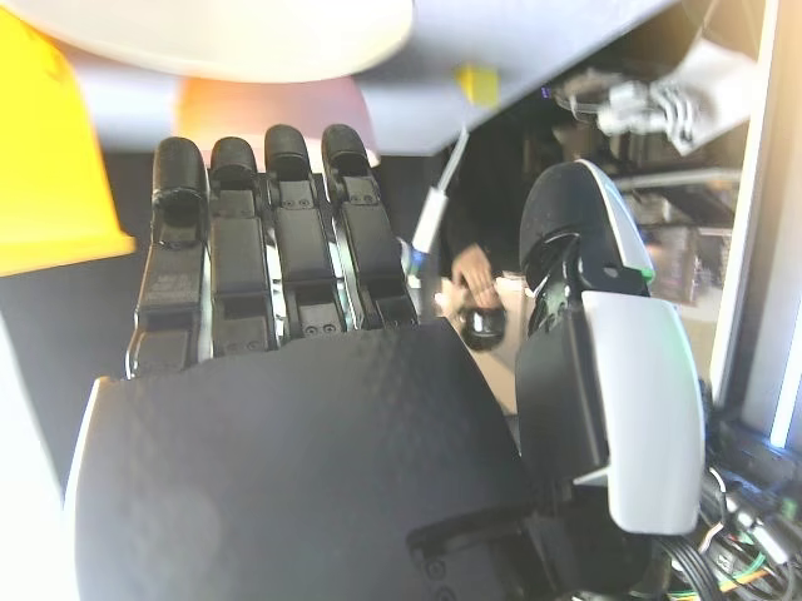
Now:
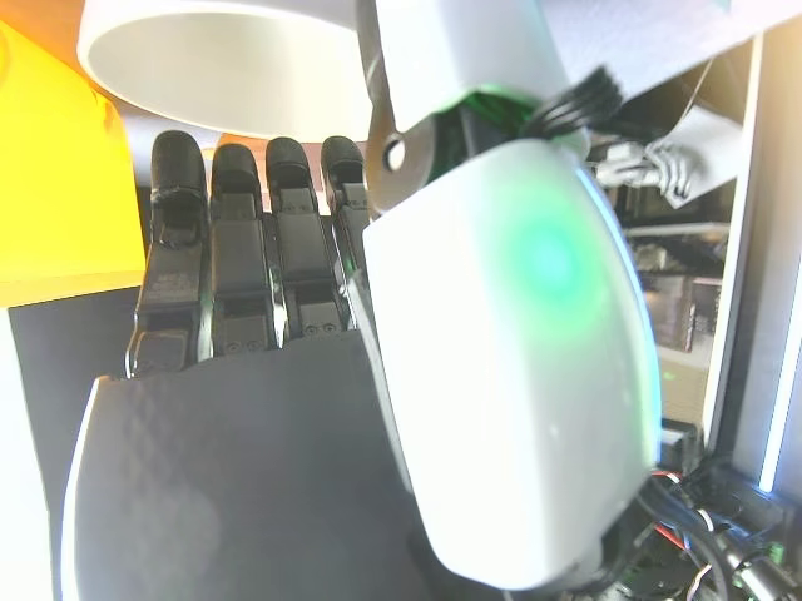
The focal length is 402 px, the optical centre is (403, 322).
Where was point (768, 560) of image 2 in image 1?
[781, 517]
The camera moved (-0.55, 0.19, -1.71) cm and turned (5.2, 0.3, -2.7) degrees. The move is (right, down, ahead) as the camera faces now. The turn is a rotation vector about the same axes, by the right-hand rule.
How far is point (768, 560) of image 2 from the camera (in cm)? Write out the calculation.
In image 1: (781, 517)
Lens distortion: too large to triangulate
Depth by eye ≈ 25.7 cm
